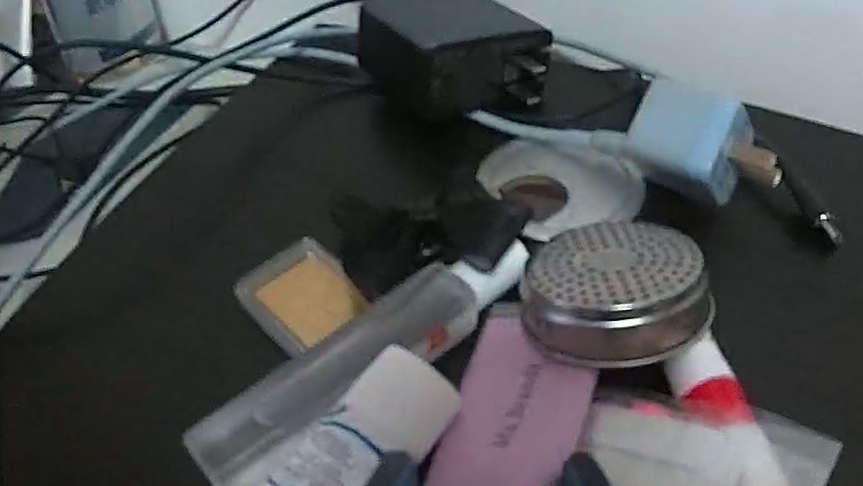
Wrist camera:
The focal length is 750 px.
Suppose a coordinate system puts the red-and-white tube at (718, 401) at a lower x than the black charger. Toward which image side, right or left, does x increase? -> Left
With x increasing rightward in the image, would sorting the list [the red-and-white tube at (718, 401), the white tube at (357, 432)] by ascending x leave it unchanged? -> No
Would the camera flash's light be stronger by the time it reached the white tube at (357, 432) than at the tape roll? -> Yes
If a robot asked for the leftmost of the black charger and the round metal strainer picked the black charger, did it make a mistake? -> No
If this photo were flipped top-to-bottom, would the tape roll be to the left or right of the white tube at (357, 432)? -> Right
